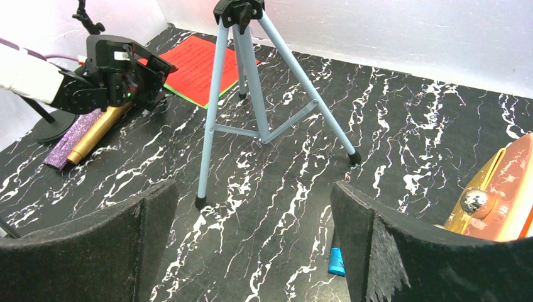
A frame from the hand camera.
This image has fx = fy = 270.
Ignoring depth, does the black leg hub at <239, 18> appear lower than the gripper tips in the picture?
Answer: no
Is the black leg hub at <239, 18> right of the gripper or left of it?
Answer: left
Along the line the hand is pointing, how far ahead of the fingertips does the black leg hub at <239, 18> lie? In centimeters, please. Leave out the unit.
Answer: 24.2
